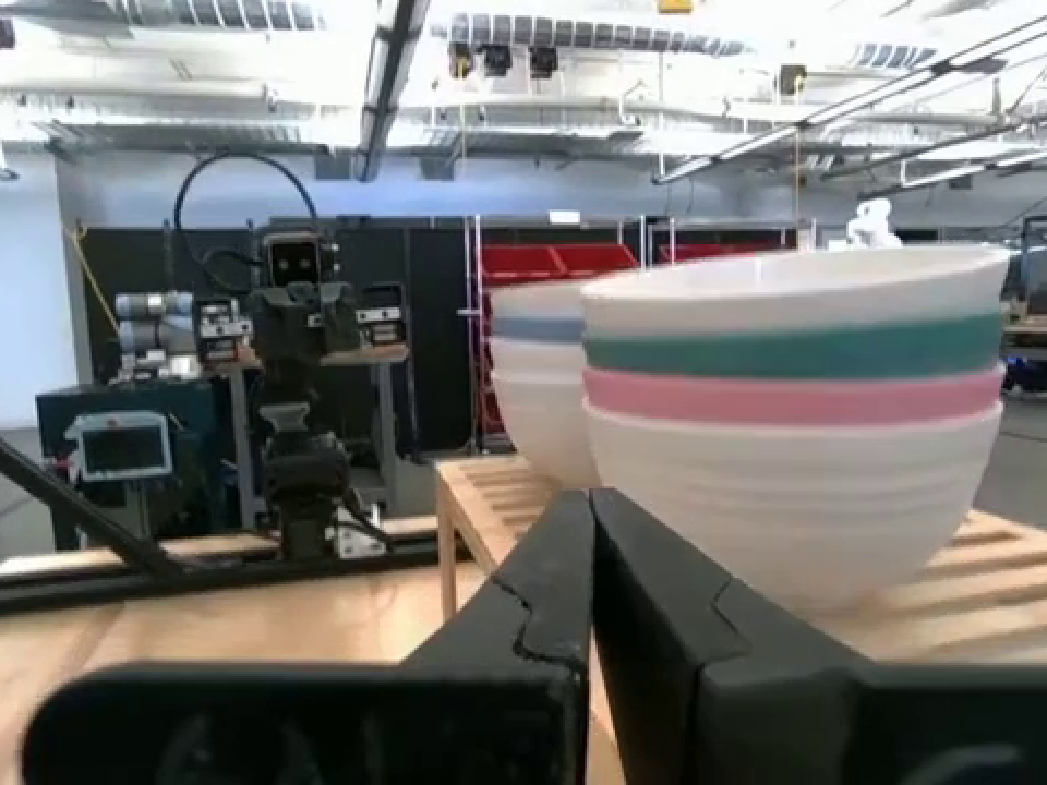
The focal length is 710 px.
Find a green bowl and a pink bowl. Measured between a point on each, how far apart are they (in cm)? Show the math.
Green bowl: at (939, 347), depth ≈ 18.9 cm
Pink bowl: at (688, 400), depth ≈ 21.4 cm
Difference across the image ≈ 6.3 cm
Depth difference = 21.4 − 18.9 = 2.5 cm
Straight-line distance = √(difference across the image² + depth difference²) = √(6.3² + 2.5²) = 6.8 cm
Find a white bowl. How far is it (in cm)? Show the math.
Pixel: (795, 291)
Edges: (585, 303), (1003, 278)
Size in the image = √((1003 − 585)² + (303 − 278)²) = 419 px
True size ≈ 12.1 cm
Distance from the camera = focal length × true size / size in the image = 710 × 12.1 / 419 = 20.5 cm
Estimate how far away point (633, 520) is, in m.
0.09
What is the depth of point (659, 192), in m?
5.55
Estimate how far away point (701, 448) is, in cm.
21.1
